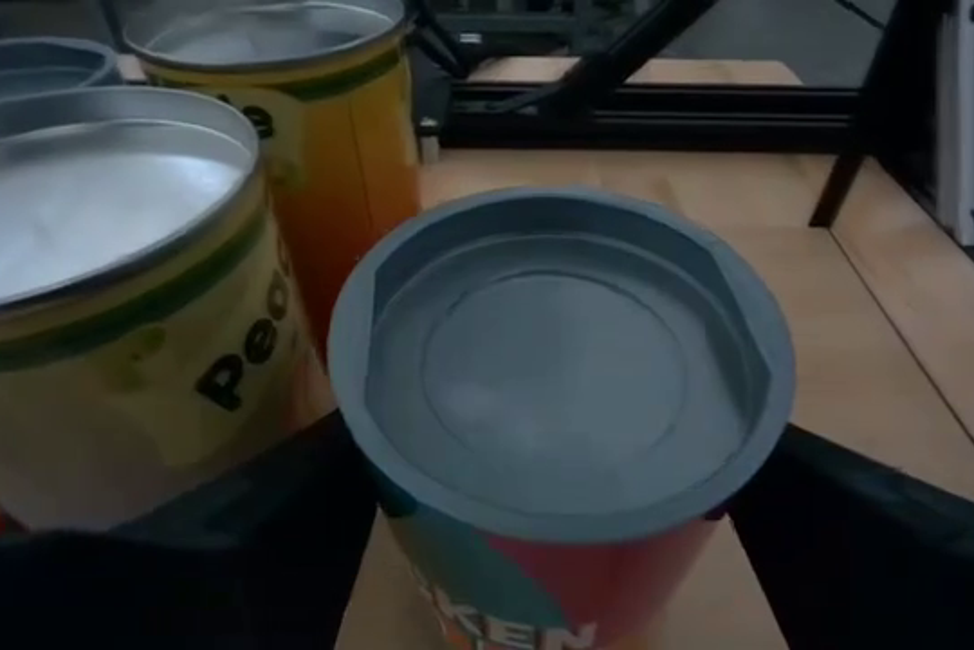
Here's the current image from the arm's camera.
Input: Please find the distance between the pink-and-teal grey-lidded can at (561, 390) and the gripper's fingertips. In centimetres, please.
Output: 2.7
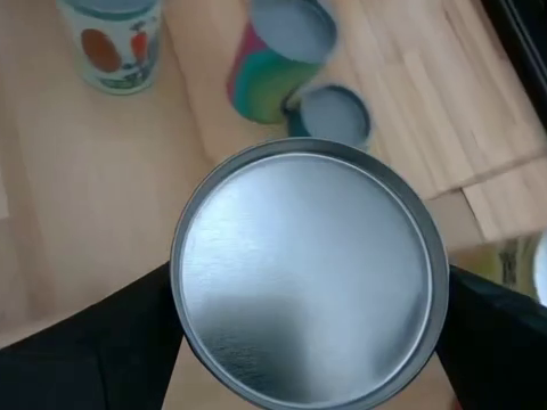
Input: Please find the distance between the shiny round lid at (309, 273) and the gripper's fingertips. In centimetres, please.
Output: 1.8
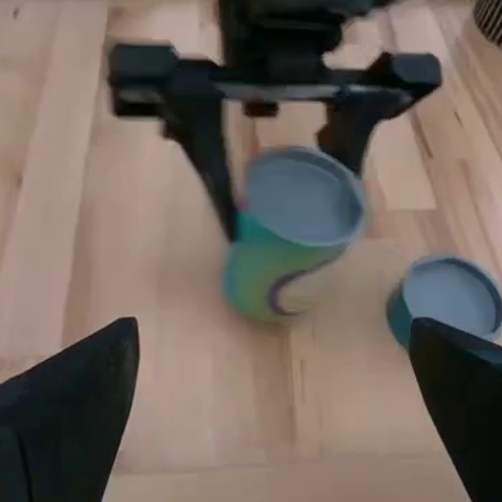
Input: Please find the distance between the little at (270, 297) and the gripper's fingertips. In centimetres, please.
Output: 15.7
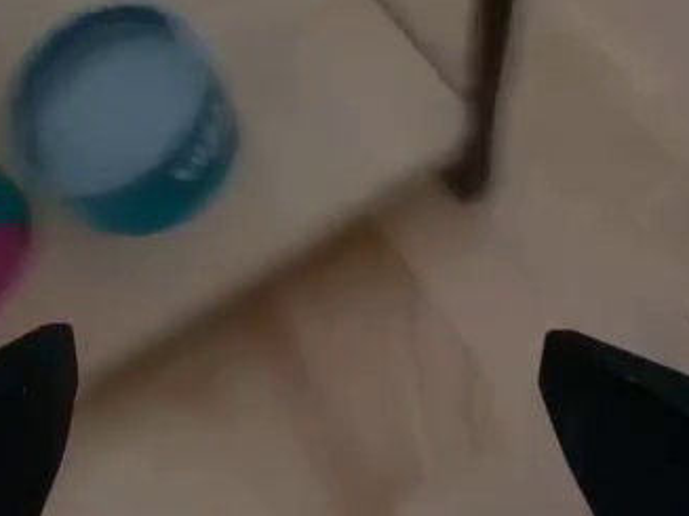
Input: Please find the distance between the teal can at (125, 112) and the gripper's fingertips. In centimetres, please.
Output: 10.9
